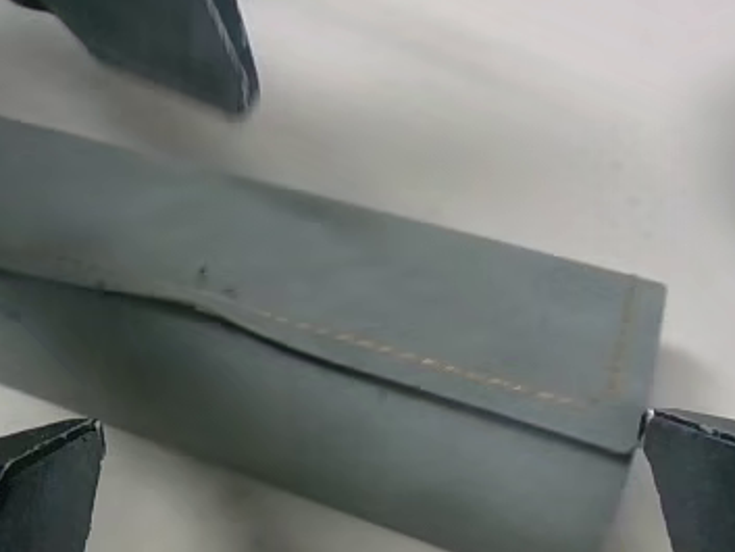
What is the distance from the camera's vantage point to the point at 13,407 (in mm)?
145

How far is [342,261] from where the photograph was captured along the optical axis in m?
0.140

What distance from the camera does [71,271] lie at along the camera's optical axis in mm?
132

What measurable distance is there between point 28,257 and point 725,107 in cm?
19.5

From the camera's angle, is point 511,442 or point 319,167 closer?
point 511,442

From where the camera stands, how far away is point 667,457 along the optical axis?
0.097 meters

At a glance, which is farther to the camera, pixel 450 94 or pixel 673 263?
pixel 450 94

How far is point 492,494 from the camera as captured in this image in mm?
123

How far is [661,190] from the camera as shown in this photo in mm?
210

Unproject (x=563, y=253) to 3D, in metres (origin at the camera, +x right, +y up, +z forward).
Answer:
(0.043, 0.005, 0.188)

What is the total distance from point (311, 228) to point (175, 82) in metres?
0.037

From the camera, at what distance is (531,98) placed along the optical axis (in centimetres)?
23.5

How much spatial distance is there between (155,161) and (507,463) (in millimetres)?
89

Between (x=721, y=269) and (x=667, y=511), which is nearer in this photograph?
(x=667, y=511)

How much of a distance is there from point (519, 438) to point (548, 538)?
0.018 meters

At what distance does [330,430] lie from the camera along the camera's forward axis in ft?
0.417

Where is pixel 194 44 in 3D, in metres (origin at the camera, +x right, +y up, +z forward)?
(-0.025, 0.033, 0.119)

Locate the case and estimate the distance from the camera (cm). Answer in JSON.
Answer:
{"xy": [246, 336], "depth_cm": 12.6}
